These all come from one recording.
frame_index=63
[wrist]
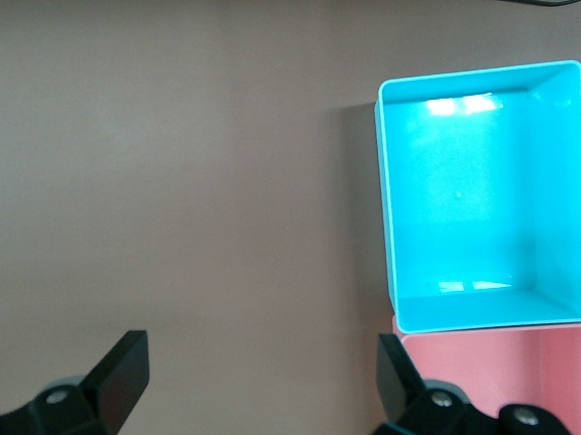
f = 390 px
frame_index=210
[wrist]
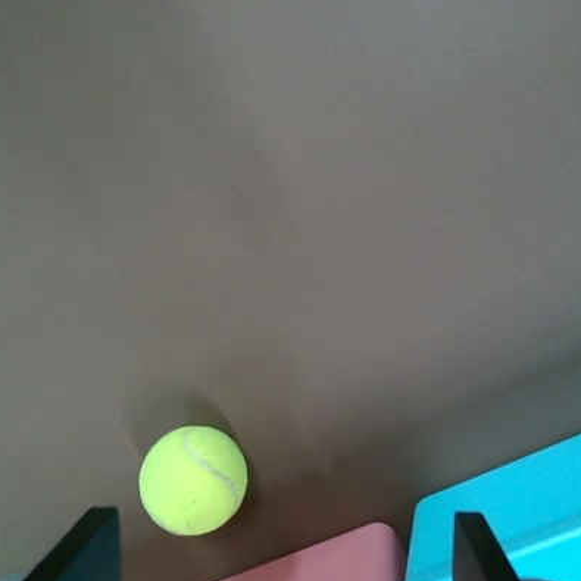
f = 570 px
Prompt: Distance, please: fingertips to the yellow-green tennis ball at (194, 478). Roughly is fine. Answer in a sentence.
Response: The Euclidean distance from the gripper fingertips to the yellow-green tennis ball at (194, 478) is 193 millimetres.

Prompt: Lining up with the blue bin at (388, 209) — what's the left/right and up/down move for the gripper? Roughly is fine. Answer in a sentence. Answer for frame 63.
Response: In the wrist camera view, aligning the jaws with the blue bin at (388, 209) takes a move of 134 millimetres right and 9 millimetres up.

